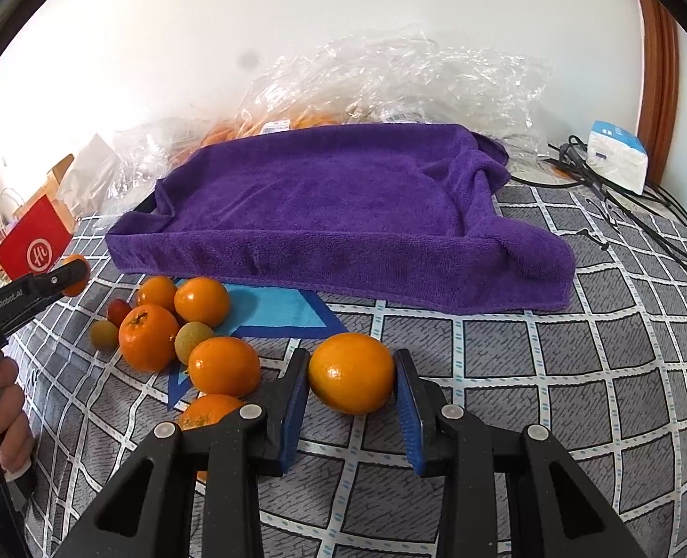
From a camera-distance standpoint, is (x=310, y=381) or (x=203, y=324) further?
(x=203, y=324)

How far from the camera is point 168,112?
473 mm

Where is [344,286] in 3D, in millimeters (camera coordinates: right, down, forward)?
(1, 4, 164)

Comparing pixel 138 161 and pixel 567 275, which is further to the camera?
pixel 138 161

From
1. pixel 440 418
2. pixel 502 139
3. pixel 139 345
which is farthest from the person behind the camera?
pixel 502 139

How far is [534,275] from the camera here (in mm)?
132

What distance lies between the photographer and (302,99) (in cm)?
37.1

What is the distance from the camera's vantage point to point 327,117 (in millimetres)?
357

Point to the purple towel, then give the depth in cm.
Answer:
[336,208], 22.7 cm

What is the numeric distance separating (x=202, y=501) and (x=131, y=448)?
59 millimetres

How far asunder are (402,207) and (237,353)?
0.156 metres

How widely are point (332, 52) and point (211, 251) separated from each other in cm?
34.4

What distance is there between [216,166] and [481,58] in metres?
0.368

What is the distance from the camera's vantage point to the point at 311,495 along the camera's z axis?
93mm

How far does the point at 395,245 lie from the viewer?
5.56 inches

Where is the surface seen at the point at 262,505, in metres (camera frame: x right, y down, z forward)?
(-0.035, 0.094, 0.091)

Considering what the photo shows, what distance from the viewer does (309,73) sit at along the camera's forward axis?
346mm

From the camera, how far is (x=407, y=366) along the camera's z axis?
0.100 m
